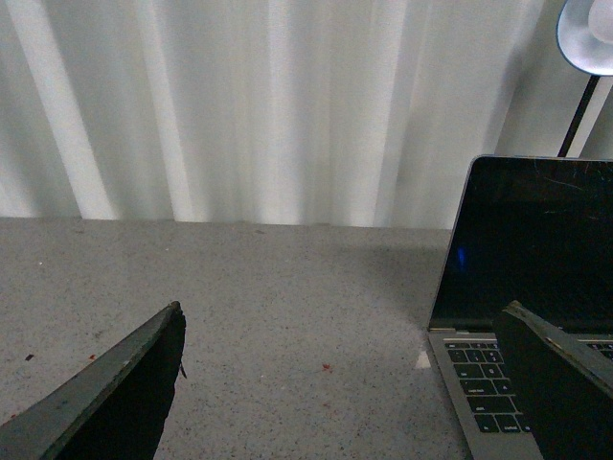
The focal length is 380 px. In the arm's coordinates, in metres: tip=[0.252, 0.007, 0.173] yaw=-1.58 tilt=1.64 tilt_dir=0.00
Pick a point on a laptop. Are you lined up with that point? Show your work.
Laptop: pixel (535, 249)
Where the gripper would land if lowered vertically: below the image
Gap right in the image ≈ 0.223 m
Gap up in the image ≈ 0.252 m
Image right, in the arm's axes = (cos(yaw), sin(yaw)) = (cos(-1.58), sin(-1.58)) = (-0.009, -1.000)
Image up, in the arm's axes = (-sin(yaw), cos(yaw)) = (1.000, -0.009)
Move = gap right × image right + gap up × image up = 0.223 × (-0.009, -1.000) + 0.252 × (1.000, -0.009) = (0.250, -0.225) m
Target = tip + move = (0.252, 0.007) + (0.250, -0.225) = (0.502, -0.218) m
Length of the move = √(0.250² + (-0.225)²) = 0.336 m
Lined up (within 0.02 m)? 0.336 ≥ 0.02, so no
